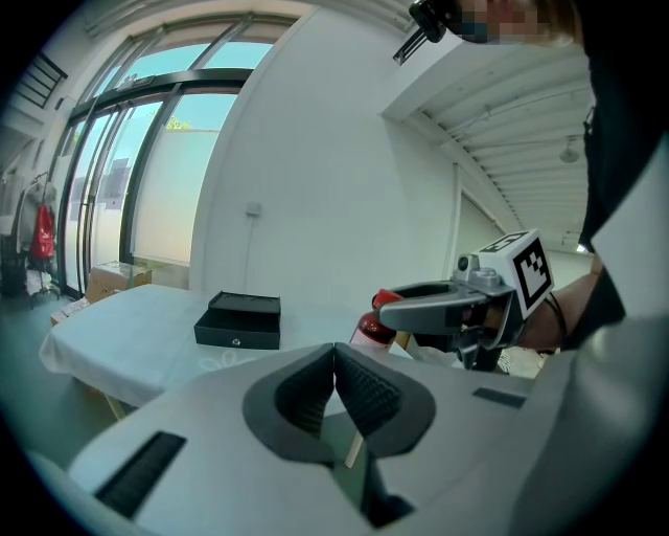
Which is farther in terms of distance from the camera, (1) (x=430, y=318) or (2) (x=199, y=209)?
(2) (x=199, y=209)

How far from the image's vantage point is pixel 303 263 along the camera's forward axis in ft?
3.515

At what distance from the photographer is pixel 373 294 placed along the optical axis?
1288 mm

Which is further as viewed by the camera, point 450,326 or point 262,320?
point 262,320

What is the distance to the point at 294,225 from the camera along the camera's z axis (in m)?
1.016

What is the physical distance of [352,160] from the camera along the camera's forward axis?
1073 mm

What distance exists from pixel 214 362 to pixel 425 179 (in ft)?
6.394

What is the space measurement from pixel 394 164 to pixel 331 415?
1.617m

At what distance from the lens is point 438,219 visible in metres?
1.459

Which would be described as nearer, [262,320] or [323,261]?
[262,320]

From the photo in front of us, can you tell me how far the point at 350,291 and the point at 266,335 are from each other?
88.3 centimetres

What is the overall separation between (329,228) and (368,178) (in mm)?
524

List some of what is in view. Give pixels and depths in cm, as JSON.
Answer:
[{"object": "box", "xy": [237, 320], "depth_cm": 46.9}]

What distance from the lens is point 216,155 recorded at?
0.766m

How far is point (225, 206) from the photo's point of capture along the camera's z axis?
86.0 cm

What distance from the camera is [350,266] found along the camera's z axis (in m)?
1.186

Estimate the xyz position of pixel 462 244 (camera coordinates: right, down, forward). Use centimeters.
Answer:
(178.9, -32.5, 184.7)

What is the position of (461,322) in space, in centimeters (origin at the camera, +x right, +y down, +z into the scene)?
(11.3, 4.9, 11.5)
